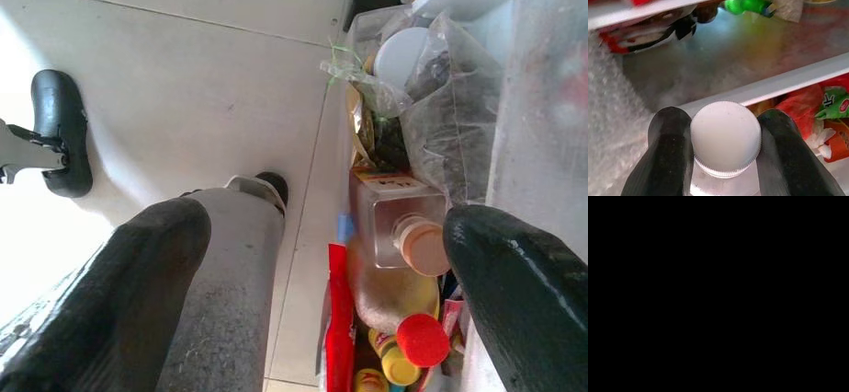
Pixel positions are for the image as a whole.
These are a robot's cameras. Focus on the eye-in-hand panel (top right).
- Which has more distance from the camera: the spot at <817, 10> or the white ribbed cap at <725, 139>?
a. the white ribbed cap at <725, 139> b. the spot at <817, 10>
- b.
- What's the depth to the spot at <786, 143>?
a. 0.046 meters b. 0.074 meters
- b.
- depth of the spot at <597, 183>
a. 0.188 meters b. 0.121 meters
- a.
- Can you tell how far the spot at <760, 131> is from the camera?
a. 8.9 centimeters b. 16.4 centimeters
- a.
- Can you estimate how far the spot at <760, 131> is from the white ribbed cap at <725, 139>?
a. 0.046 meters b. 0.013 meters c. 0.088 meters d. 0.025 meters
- b.
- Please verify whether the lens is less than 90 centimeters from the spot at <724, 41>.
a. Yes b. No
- a.
